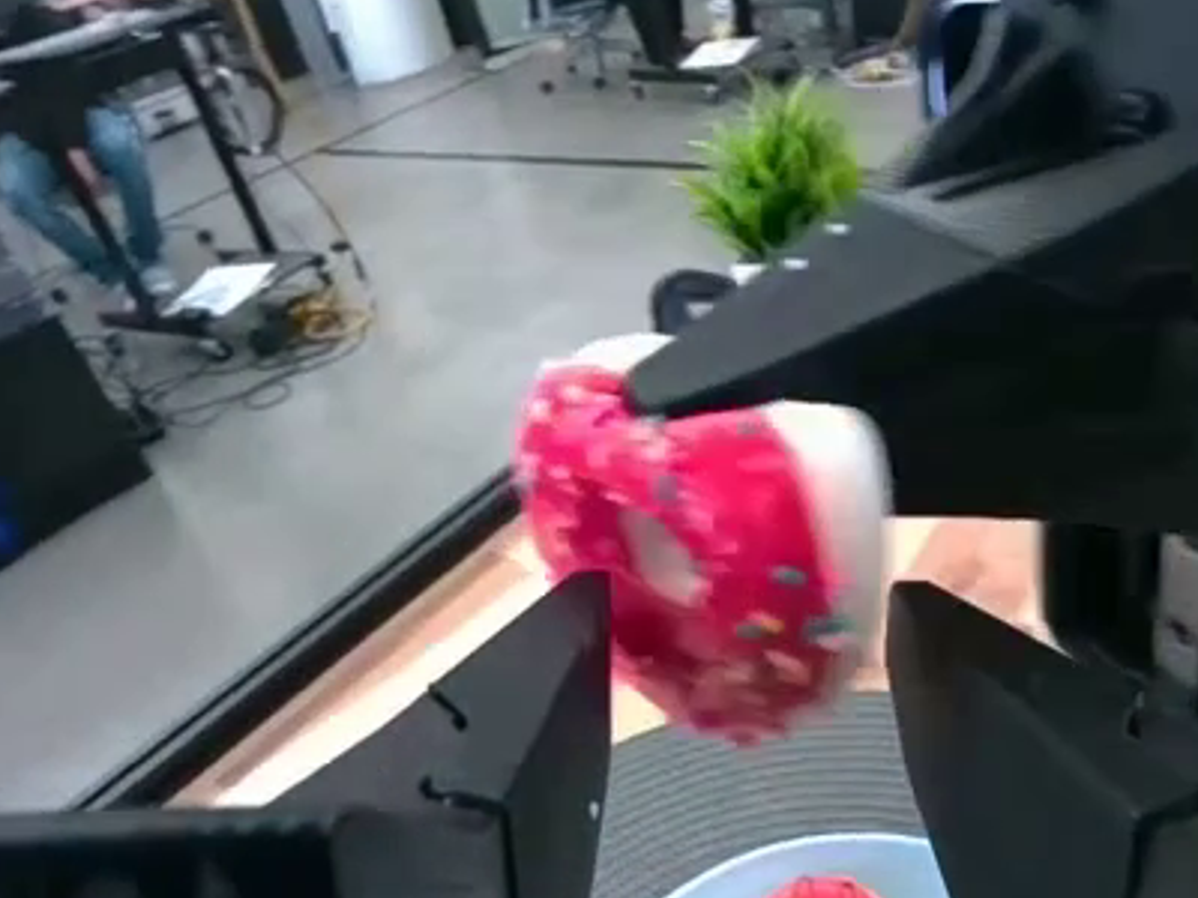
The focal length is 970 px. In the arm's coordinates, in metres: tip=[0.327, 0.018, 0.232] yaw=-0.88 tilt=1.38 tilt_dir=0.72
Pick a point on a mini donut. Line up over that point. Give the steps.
Mini donut: at (696, 576)
Going straight down, the gripper lands at: (763, 619)
Error right in the image: about -0.007 m
Error up in the image: about -0.006 m, ignoring height (the point only appears above the landing spot because of the viewpoint)
Image right, in the arm's axes = (cos(yaw), sin(yaw)) = (cos(-0.88), sin(-0.88)) = (0.637, -0.771)
Image up, in the arm's axes = (-sin(yaw), cos(yaw)) = (0.771, 0.637)
Move = error right * image right + error up * image up = -0.007 * (0.637, -0.771) + (-0.006) * (0.771, 0.637) = (-0.009, 0.002) m
Goal = tip + move = (0.327, 0.018) + (-0.009, 0.002) = (0.318, 0.020) m
Length of the move = sqrt((-0.009)^2 + 0.002^2) = 0.009 m
Already lined up (within 0.02 m)? 0.009 < 0.02, so yes
